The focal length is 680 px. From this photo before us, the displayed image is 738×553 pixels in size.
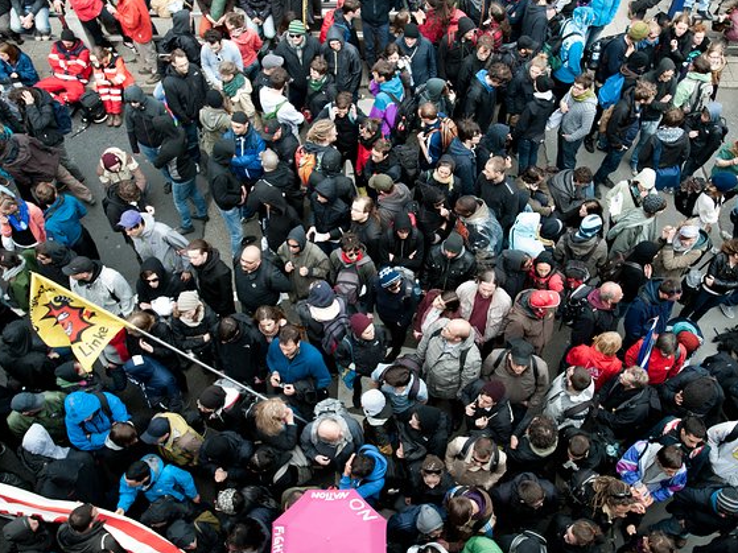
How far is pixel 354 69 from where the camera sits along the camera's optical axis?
9435mm

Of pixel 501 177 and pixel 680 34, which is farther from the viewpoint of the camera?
pixel 680 34

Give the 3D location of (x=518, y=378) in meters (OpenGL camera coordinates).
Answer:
(1.39, -0.94, -6.23)

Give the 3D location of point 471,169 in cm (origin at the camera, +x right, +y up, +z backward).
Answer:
(120, 124, -782)

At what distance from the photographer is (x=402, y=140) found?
8.69m

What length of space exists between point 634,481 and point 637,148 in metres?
5.71

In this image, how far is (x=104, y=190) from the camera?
10237 mm

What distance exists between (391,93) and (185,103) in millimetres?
2678

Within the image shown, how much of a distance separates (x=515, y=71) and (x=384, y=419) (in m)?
5.16

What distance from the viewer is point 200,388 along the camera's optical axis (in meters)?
7.92

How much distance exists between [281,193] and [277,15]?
4314 mm

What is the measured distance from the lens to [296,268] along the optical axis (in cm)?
725

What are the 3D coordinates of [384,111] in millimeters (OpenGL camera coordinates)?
(203, 2053, -8415)

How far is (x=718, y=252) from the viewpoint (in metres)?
7.28

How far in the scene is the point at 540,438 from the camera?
18.5 feet

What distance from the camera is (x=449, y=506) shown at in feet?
17.1

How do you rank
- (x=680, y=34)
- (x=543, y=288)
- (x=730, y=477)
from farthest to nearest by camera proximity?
(x=680, y=34), (x=543, y=288), (x=730, y=477)

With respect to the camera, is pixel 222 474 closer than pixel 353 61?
Yes

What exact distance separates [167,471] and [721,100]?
10272mm

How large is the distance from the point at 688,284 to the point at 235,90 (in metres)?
6.04

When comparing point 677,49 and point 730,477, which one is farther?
point 677,49

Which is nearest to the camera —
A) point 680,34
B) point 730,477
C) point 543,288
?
point 730,477

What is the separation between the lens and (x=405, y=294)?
269 inches
